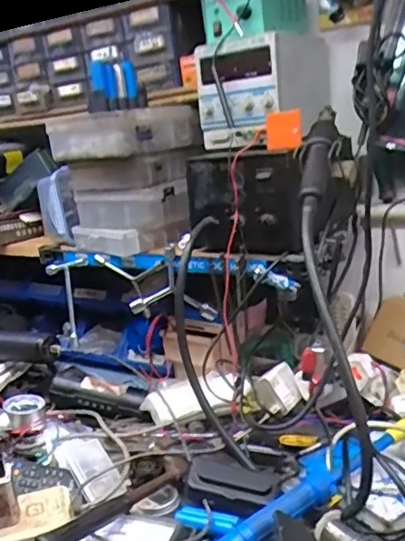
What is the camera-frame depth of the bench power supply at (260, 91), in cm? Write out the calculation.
Edges: (197, 91), (330, 91)
Actual size parallel to the image plane ~ 19.9 cm
Size in pixels = 330 - 197 = 133 px
Focal length ~ 570 px
Depth = focal length * actual size / size in pixels = 570 * 19.9 / 133 = 85.3 cm
